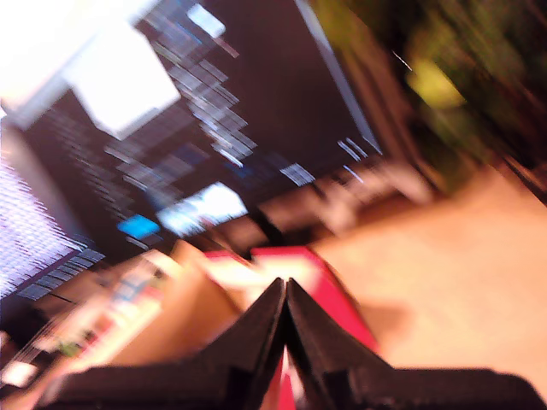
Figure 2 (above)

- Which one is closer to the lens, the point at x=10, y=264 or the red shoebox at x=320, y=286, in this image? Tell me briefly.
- Looks like the red shoebox at x=320, y=286.
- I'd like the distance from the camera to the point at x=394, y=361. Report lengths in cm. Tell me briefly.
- Roughly 36 cm from the viewpoint.
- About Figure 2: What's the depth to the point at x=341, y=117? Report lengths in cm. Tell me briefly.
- Around 45 cm.
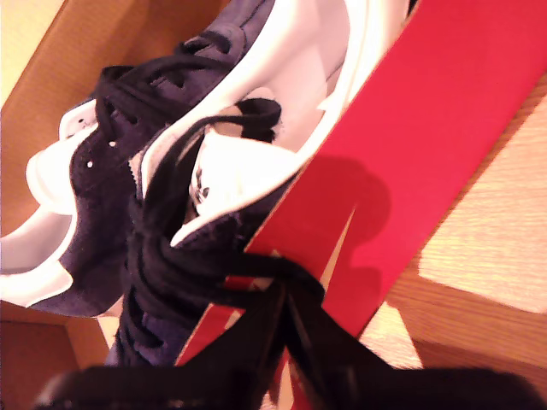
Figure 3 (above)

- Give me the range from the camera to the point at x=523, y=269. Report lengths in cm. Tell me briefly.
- Approximately 15 cm.
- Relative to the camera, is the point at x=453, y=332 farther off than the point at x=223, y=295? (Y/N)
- Y
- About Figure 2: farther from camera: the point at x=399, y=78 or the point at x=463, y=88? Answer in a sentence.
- The more distant is the point at x=399, y=78.
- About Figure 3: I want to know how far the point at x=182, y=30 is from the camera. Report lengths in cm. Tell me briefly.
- About 26 cm.
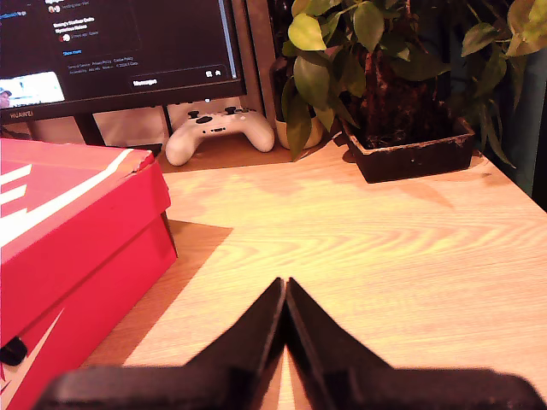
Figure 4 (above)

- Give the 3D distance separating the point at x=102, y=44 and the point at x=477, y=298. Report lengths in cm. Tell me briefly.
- About 44 cm apart.
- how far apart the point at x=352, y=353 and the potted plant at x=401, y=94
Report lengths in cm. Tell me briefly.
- About 44 cm.
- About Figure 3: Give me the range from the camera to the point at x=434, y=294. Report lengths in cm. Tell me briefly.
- Roughly 16 cm from the viewpoint.
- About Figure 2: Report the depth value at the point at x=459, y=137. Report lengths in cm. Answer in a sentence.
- It's roughly 41 cm from the lens.
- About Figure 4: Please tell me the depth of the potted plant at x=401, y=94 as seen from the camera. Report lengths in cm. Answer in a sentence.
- I'd say 47 cm.
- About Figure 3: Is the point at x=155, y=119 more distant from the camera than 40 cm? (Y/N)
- N
